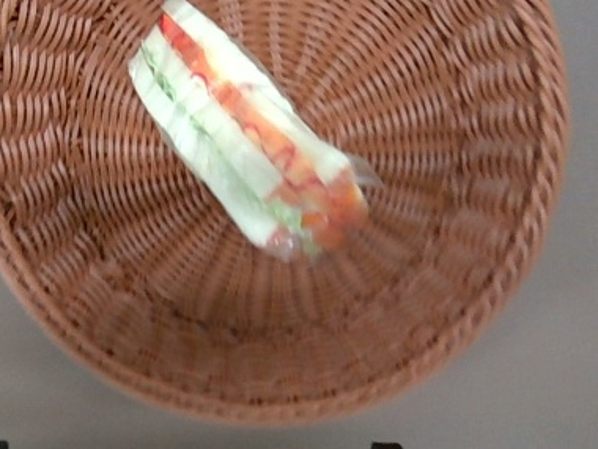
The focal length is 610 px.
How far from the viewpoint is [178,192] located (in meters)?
0.346

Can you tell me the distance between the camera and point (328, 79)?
33.9cm

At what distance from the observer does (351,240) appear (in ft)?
1.180

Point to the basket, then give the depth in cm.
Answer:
[268, 326], 36.4 cm

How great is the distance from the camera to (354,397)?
32.4 cm

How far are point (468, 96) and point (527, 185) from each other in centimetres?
5.7

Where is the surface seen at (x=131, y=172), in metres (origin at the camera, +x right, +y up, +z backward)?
(-0.096, 0.029, -0.342)

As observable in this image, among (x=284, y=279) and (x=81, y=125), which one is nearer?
(x=81, y=125)

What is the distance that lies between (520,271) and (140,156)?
8.29 inches

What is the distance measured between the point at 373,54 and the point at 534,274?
0.555ft

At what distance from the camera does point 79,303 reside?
0.324m

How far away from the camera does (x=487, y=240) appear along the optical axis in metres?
0.331

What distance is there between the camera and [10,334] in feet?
1.208

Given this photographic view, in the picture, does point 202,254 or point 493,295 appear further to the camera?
point 202,254

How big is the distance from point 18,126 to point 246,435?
9.45 inches

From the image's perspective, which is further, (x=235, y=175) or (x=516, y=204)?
(x=516, y=204)

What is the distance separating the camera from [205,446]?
0.398 metres

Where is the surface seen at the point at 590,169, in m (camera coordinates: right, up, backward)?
(0.169, 0.032, -0.376)
